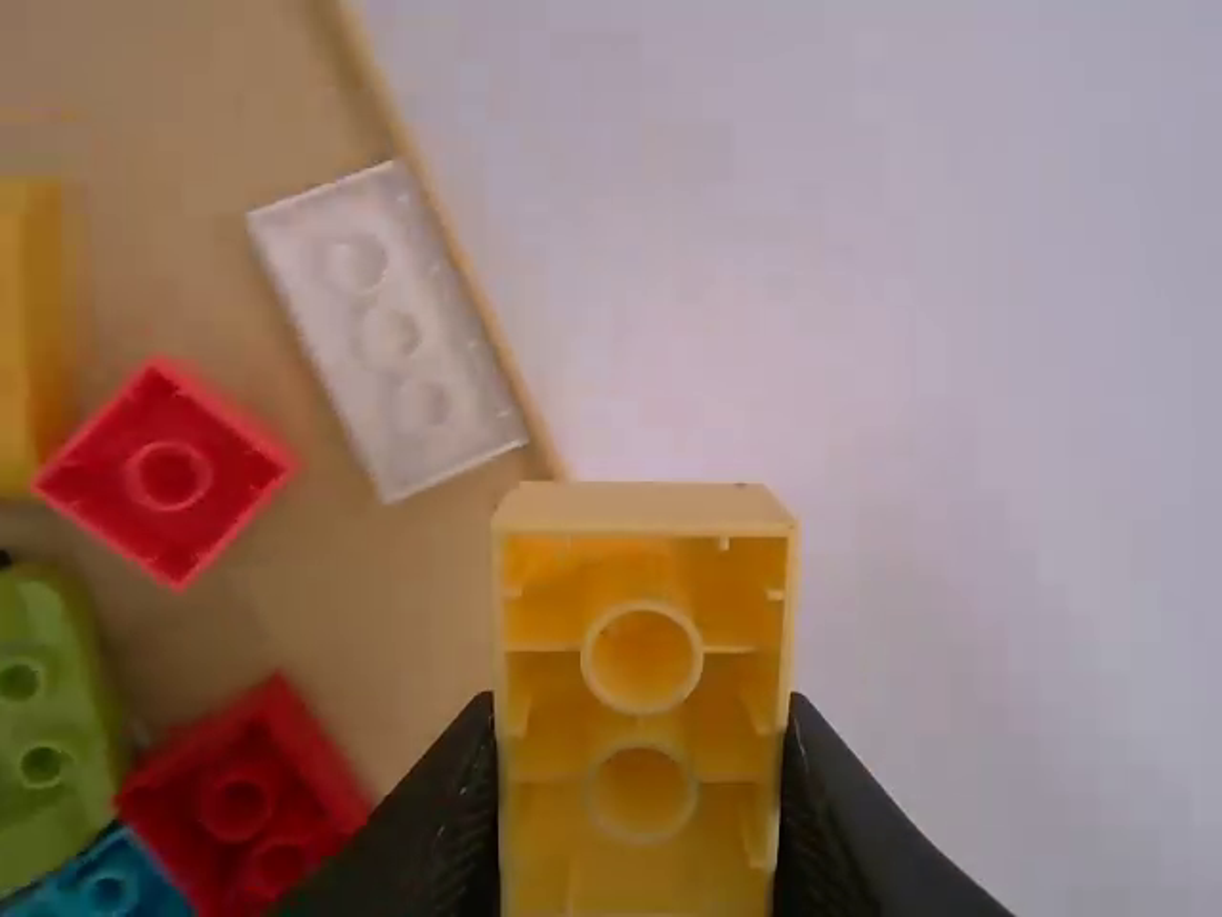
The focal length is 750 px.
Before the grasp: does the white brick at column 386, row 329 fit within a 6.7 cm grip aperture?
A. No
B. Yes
B.
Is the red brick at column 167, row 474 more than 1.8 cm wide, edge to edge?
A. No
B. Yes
B.
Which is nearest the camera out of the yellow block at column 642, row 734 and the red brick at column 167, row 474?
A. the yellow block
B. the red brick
A.
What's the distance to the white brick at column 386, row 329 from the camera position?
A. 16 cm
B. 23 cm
A.
